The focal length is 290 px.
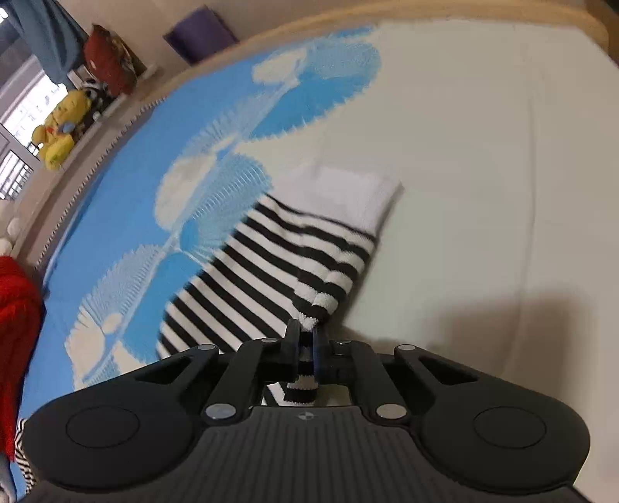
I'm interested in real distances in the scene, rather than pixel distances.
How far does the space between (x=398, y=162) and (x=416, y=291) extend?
108 mm

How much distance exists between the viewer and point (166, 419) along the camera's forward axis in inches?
1.97

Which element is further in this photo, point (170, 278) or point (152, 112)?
point (152, 112)

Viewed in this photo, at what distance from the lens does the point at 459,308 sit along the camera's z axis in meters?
0.140

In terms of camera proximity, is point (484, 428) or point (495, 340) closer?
point (484, 428)

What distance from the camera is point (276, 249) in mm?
216

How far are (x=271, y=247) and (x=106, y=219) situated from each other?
0.470 metres

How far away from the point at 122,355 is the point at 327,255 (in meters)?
0.248

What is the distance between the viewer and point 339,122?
0.268 meters

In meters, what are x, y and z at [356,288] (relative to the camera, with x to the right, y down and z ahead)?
(0.030, 0.017, 0.176)

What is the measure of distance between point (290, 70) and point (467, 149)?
1.157 ft

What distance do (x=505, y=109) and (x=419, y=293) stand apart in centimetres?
19.0

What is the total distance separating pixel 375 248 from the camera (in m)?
0.183

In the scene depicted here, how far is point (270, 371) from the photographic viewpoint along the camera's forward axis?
0.089 m

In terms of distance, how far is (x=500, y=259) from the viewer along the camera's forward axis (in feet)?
0.460

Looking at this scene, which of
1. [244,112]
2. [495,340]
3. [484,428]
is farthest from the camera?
[244,112]

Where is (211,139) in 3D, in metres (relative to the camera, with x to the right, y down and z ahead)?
(-0.146, -0.183, 0.397)

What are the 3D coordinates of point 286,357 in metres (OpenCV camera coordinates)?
(-0.007, 0.032, 0.092)

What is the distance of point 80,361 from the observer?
11.68 inches

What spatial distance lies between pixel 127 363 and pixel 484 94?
1.455 feet

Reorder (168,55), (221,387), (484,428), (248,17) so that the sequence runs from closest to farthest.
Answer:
(484,428) → (221,387) → (248,17) → (168,55)

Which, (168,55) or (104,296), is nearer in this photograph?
(104,296)

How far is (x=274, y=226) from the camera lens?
0.737ft
